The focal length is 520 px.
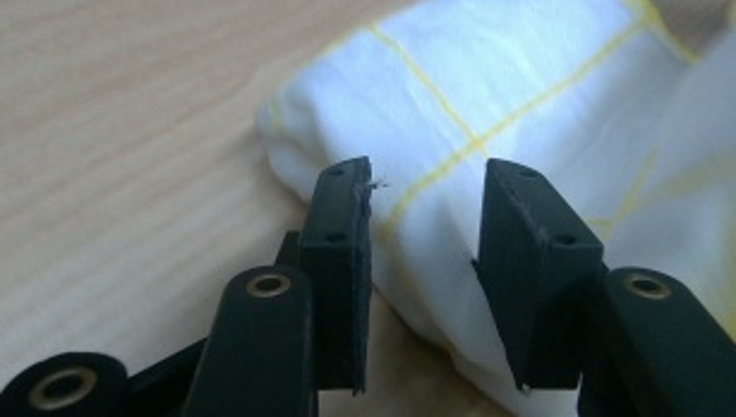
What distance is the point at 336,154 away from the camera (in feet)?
0.365

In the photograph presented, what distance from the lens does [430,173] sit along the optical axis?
0.353ft

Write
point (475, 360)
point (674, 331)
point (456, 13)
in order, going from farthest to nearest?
point (456, 13) > point (475, 360) > point (674, 331)

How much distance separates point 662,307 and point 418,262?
4.6 centimetres

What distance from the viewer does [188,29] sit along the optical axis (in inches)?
6.61

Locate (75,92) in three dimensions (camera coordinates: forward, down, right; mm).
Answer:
(149, -33, -84)

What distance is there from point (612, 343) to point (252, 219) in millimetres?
94

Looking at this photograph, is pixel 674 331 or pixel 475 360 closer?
pixel 674 331

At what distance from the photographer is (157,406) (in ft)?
0.209

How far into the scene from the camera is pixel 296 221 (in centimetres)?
13.7

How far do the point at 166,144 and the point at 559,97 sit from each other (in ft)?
0.357

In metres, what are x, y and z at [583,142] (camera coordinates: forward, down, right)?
(0.140, -0.018, 0.059)

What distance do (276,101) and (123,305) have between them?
60 mm

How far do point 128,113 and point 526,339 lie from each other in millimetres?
124

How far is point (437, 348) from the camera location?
0.125m

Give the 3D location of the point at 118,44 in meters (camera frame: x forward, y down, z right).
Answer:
(0.161, -0.051, -0.078)

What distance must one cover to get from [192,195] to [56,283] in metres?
0.037

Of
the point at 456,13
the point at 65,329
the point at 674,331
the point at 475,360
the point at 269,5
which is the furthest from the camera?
the point at 269,5

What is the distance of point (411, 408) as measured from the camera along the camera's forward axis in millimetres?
117

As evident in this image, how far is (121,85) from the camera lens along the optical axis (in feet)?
0.501

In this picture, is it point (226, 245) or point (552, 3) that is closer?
point (226, 245)

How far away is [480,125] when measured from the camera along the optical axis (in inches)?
5.03

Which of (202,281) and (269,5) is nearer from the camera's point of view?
(202,281)
